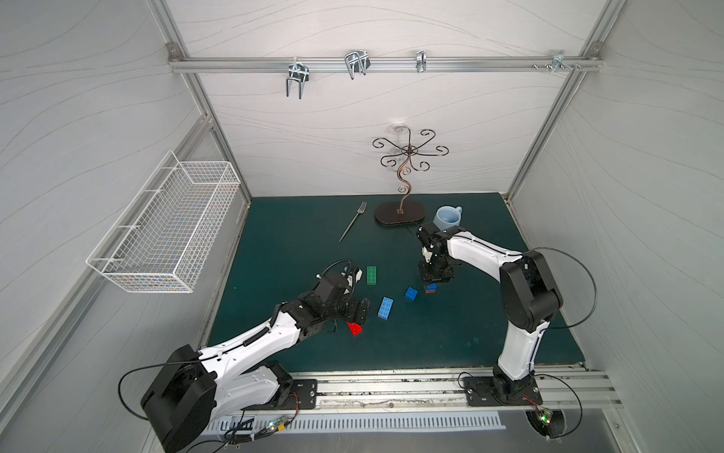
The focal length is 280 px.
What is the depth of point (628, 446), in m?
0.690
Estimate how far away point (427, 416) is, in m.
0.725
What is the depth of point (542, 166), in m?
1.066
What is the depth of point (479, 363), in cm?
81.0
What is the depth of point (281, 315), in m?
0.575
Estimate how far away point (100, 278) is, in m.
0.544
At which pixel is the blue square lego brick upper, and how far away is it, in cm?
(411, 293), 92.7 cm
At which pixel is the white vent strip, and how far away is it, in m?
(218, 426), 0.712 m
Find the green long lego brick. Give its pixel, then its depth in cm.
(371, 270), 98.2 cm
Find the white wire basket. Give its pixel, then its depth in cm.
(161, 243), 68.8 cm
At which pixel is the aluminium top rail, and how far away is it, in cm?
(175, 64), 78.0 cm
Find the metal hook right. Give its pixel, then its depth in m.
(559, 60), 0.786 m
